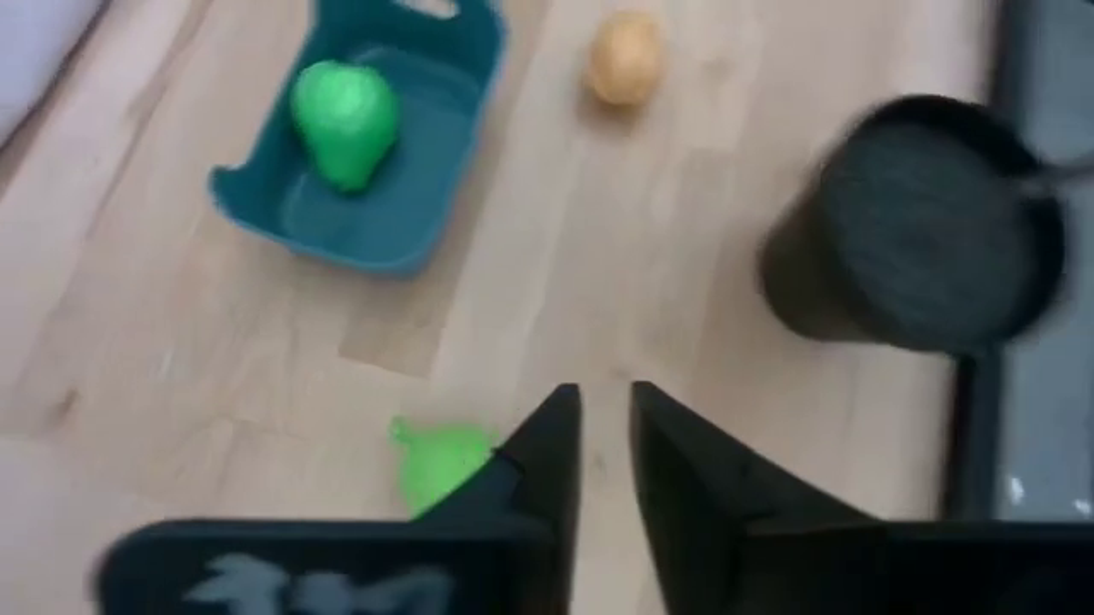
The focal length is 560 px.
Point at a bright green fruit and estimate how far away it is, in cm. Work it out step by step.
Pixel: (344, 96)
Endpoints: (344, 64), (344, 190)
Size in pixels = 190 − 64 = 126 px
True size ≈ 6.2 cm
Distance = focal length × true size / size in pixels = 560 × 6.2 / 126 = 27.6 cm
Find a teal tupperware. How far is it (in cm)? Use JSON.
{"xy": [373, 229], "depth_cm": 30.1}
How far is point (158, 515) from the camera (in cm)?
26.4
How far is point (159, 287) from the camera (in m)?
0.28
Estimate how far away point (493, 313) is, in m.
0.30
